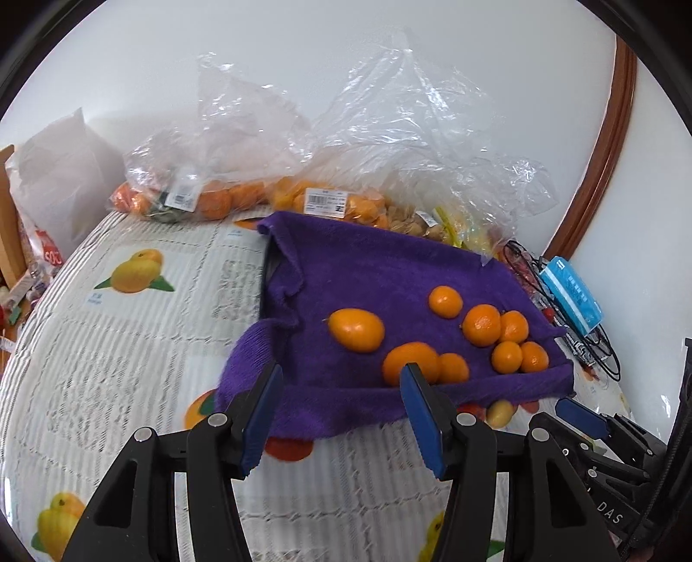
Depth estimate for the spot at (357, 244), please. (in inches) Reply in plain English. Its depth is about 11.8 inches.
Depth estimate for the spot at (206, 285), please. (in inches) Reply in plain English. Its depth is about 8.4 inches.
Depth estimate for the spot at (170, 400), please. (in inches) Reply in plain English. Its depth is about 5.3 inches.
Depth estimate for the spot at (132, 366), please. (in inches) Reply in plain English. Its depth is about 5.5 inches.
Depth estimate for the spot at (344, 335), please. (in inches) Reply in plain English. Its depth is about 7.5 inches.
Depth estimate for the spot at (442, 260), please. (in inches) Reply in plain English. Its depth is about 13.2 inches.
Tell me the distance from the viewpoint to the spot at (256, 238). (in inches) Reply in plain English. Roughly 11.1 inches.
